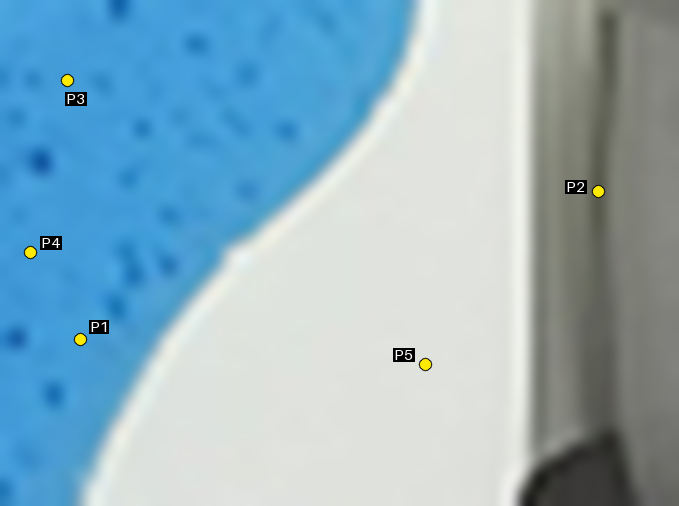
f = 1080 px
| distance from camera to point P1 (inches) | 6.0 |
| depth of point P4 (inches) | 5.7 |
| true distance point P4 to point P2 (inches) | 15.1 |
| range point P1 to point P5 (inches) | 9.0 |
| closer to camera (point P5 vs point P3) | point P3 |
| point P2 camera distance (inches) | 19.5 |
